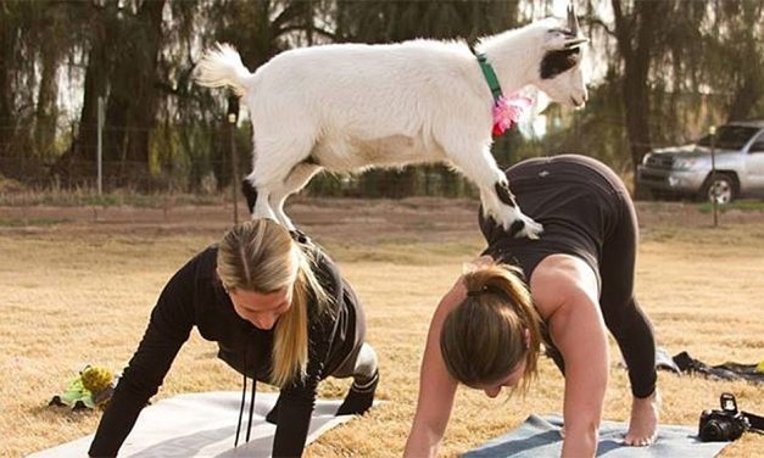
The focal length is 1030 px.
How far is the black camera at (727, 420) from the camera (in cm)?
341.0
